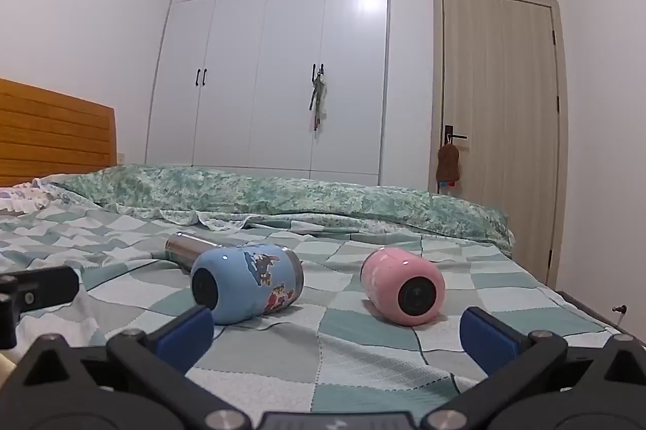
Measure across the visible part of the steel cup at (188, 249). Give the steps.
Physical size ≈ 5.5 cm
Edge pixels: (181, 267), (194, 236)
Size in the image = √((194 − 181)² + (267 − 236)²) = 34 px
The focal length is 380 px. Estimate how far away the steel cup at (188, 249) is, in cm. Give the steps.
Distance from the camera = focal length × physical size / size in the image = 380 × 5.5 / 34 = 61.5 cm
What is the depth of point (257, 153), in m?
2.412
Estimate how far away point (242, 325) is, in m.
0.365
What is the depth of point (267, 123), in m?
2.390
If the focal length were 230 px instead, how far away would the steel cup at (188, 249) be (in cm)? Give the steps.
Distance from the camera = focal length × physical size / size in the image = 230 × 5.5 / 34 = 37.2 cm
